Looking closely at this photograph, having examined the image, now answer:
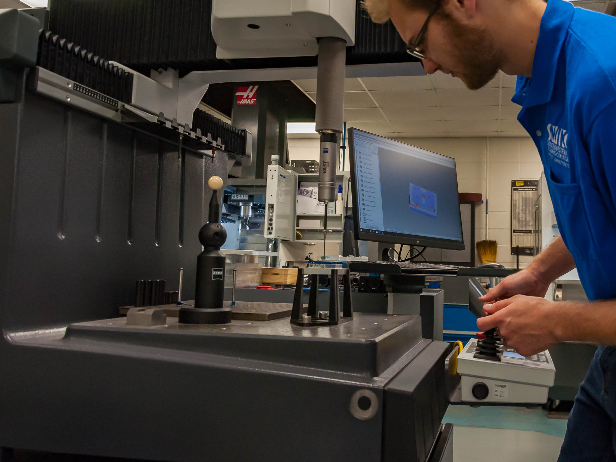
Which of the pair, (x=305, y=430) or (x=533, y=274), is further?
(x=533, y=274)

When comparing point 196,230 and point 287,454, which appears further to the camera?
point 196,230

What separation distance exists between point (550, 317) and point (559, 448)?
5.96 ft

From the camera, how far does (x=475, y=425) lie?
248 centimetres

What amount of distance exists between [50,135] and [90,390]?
350 millimetres

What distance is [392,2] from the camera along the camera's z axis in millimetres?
766

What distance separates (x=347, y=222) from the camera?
12.7 ft

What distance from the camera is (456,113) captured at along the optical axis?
20.3 ft

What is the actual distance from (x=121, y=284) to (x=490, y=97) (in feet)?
17.8

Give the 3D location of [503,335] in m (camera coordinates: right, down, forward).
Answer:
(0.27, 0.15, 0.69)

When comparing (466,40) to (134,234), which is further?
(134,234)

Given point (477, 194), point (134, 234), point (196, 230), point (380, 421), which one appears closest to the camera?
point (380, 421)

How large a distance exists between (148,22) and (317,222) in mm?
3446

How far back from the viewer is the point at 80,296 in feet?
2.37

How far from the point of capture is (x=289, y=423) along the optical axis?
1.68 feet

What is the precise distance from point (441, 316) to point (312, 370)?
912 millimetres

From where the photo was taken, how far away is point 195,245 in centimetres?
104

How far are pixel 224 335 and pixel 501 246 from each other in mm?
6995

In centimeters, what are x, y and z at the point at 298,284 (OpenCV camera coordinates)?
(-1, 8, 70)

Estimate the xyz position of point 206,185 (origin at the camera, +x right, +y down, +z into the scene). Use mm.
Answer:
(-220, -98, 1078)

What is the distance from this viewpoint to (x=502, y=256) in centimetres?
695

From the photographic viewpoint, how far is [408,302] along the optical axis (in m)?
1.30

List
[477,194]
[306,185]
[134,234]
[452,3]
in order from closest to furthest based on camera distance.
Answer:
[452,3], [134,234], [306,185], [477,194]
